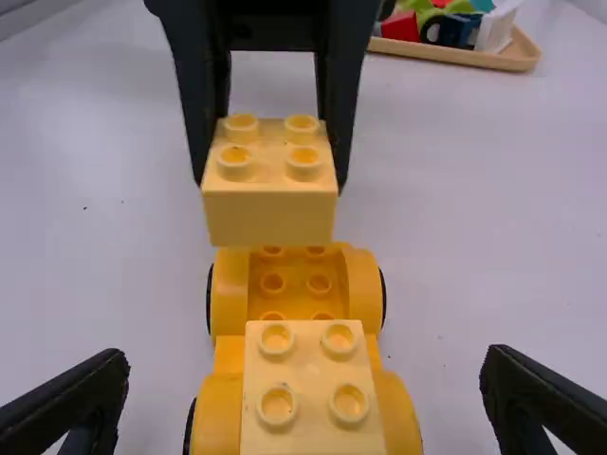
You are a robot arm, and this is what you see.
the block near [268, 187] vertical misalignment, end effector frame: up by 1.7 inches
fingertips to the block near [268, 187] along approach axis: 0.5 inches
the block near [268, 187] lateral position vs fingertips: left by 0.4 inches
